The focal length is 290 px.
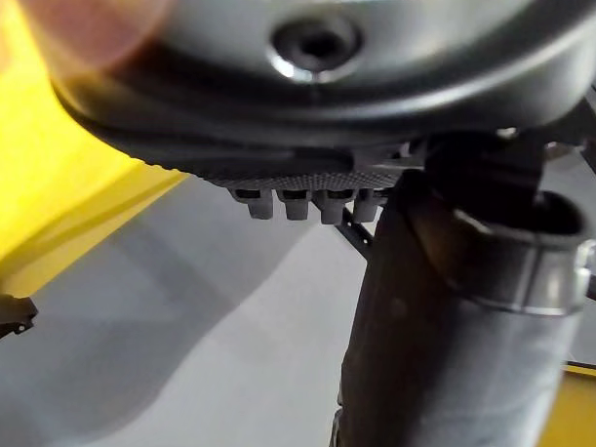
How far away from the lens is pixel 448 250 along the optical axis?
49 millimetres

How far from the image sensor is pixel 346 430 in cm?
7.5

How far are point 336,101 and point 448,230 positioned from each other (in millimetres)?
29

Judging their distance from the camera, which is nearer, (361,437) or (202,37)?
(202,37)

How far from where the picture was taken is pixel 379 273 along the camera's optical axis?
0.208 feet

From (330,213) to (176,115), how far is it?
0.091 meters

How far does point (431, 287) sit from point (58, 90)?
0.074m

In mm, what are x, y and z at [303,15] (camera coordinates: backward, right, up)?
(-42, 1, 28)

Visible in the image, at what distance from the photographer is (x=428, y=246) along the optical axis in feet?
0.171

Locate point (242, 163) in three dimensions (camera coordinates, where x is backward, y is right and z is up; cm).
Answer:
(-6.5, -1.2, 1.3)

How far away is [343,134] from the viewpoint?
50 mm

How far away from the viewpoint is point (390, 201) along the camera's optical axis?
65 millimetres

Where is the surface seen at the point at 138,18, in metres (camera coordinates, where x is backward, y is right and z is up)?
(-0.042, -0.021, 0.027)

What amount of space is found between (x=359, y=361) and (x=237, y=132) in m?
0.058

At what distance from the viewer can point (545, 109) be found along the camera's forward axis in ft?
0.155

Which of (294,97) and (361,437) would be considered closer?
(294,97)

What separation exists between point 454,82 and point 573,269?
3.4 centimetres

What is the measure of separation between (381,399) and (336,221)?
3.59 inches

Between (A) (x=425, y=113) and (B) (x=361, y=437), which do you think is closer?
(A) (x=425, y=113)

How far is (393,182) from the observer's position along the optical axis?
84mm

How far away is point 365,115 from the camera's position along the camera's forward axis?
4.7cm
